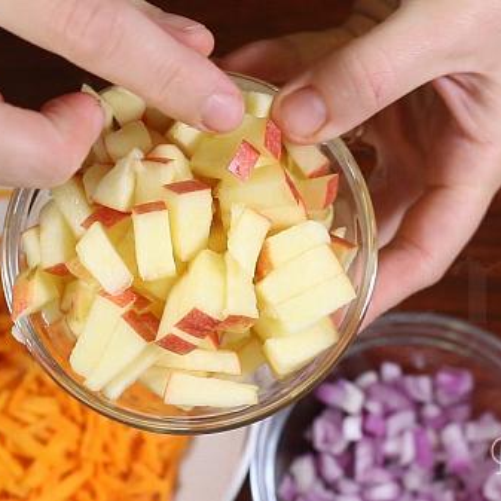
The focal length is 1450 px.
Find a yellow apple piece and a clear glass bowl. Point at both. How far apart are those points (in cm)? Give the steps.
Yellow apple piece: pixel (208, 391), depth ≈ 39.3 cm
Clear glass bowl: pixel (269, 384), depth ≈ 42.1 cm
Difference across the image ≈ 1.7 cm
Depth difference = 42.1 - 39.3 = 2.8 cm
Total distance = sqrt(difference across the image^2 + depth difference^2) = sqrt(1.7^2 + 2.8^2) = 3.3 cm
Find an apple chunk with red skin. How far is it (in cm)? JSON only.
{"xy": [189, 217], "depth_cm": 37.9}
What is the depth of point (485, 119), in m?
0.449
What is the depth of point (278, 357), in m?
0.394
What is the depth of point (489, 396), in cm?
54.5
